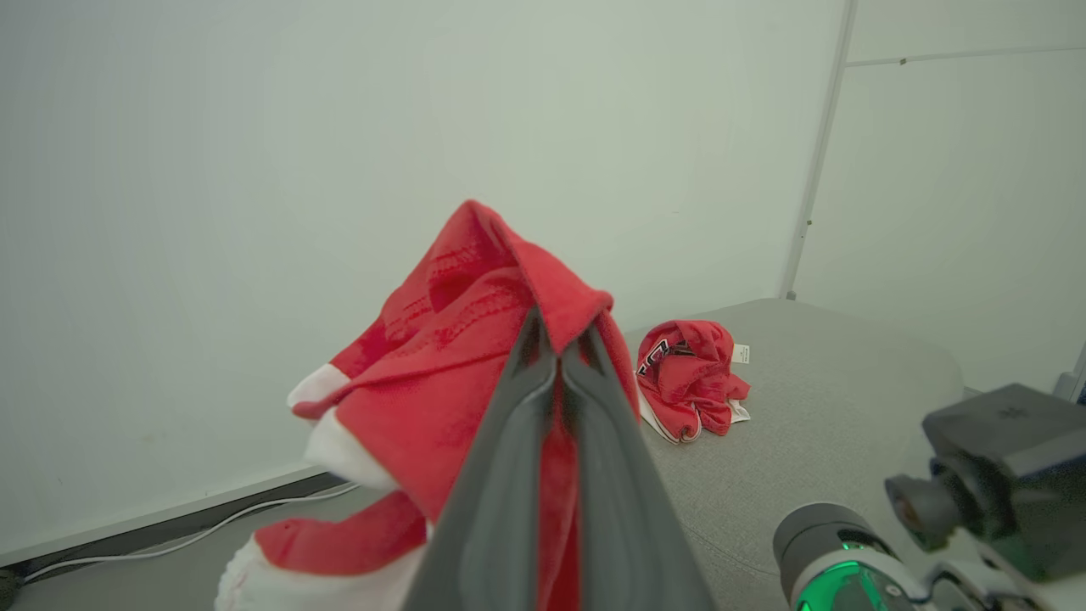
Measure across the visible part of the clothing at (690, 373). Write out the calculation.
Physical span ~ 14.4 cm
Edges: (678, 321), (703, 427)
Apparent span = sqrt((703 - 678)**2 + (427 - 321)**2) = 109 px
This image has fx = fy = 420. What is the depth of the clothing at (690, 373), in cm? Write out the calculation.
Distance = focal length * physical span / apparent span = 420 * 14.4 / 109 = 55.5 cm
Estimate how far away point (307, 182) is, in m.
0.648
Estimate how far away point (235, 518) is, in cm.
71.5
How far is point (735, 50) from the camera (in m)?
1.132
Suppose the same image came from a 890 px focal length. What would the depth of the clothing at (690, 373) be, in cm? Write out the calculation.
Distance = focal length * physical span / apparent span = 890 * 14.4 / 109 = 117.6 cm
